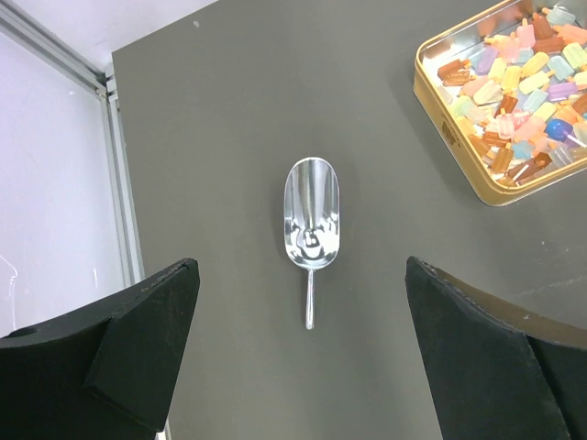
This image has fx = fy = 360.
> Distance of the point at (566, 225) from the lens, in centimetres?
35.0 cm
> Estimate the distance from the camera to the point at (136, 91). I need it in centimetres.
53.8 cm
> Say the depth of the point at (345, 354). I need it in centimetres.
37.9 cm
